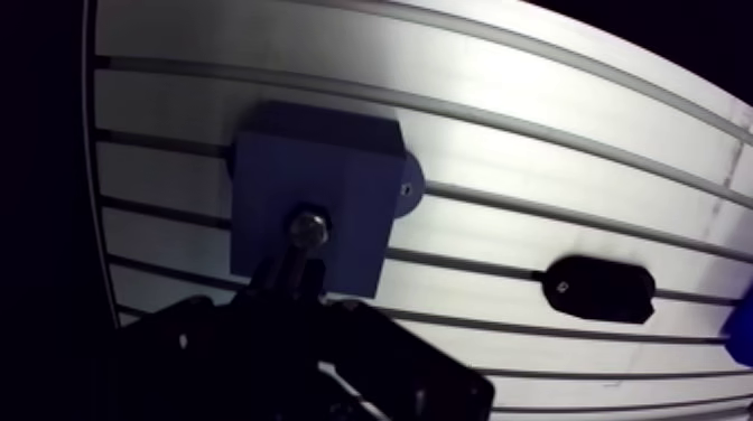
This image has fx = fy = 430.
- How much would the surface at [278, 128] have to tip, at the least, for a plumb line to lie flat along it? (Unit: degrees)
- ~1°.
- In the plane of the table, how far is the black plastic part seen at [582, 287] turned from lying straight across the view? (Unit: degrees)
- ~1°.
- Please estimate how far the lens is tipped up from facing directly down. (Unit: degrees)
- ~25°.
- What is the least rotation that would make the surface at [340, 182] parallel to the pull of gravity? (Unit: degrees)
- ~90°.
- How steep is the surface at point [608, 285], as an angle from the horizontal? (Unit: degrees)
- ~62°.
